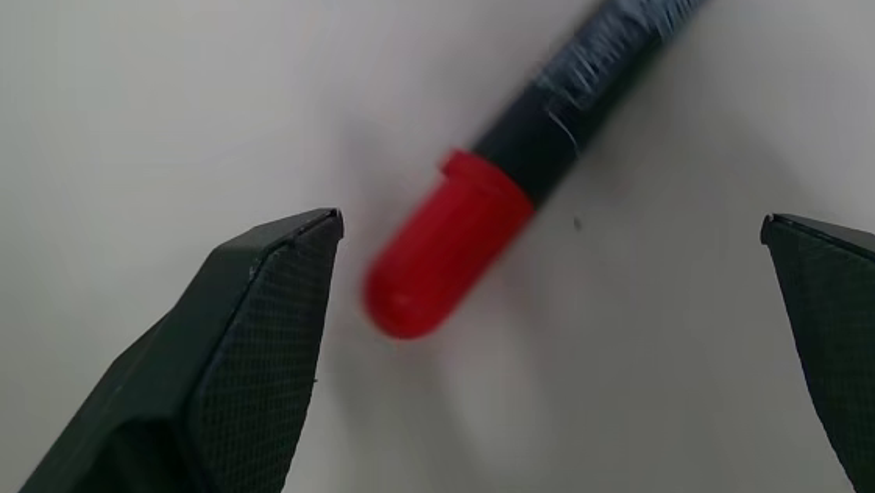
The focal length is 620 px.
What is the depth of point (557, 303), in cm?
12.0
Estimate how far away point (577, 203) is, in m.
0.125
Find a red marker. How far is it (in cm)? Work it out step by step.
Location: (496, 181)
Edge pixels: (530, 81), (594, 132)
Apparent size = √((594 - 530)² + (132 - 81)²) = 82 px
Physical size ≈ 1.6 cm
Distance = focal length × physical size / apparent size = 620 × 1.6 / 82 = 12.1 cm
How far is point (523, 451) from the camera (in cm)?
10.9
